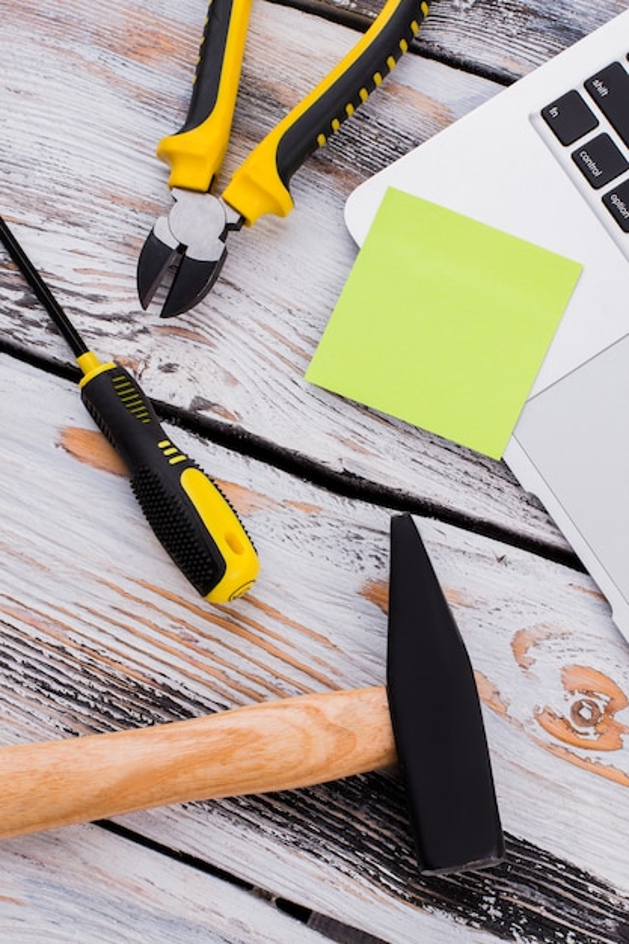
Distance of the black tool handle grip seen at (x=172, y=489) from the lens in centimetres?
49.4 centimetres
What depth would a depth sensor at the camera report for the keyboard key seen at (x=569, y=118) in centimetres?
51.7 centimetres
Please report the distance between the lens and the metal plier head seen at (x=186, y=251). Measure in centimetres.
50.9 centimetres
